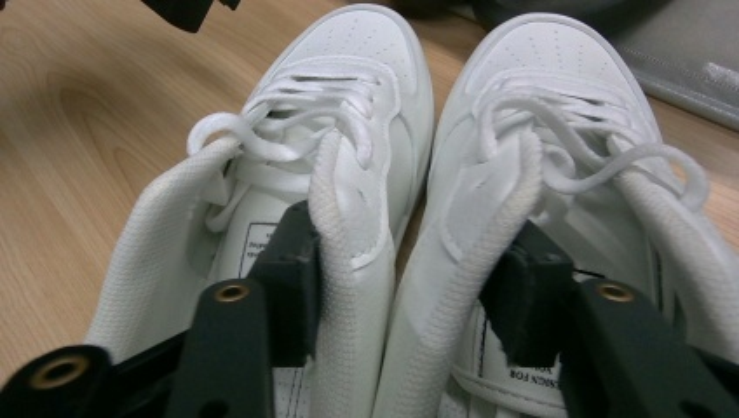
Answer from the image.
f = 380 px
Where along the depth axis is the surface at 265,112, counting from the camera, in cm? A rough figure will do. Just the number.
15

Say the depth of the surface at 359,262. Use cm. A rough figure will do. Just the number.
9

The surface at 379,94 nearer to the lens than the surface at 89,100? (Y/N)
Y

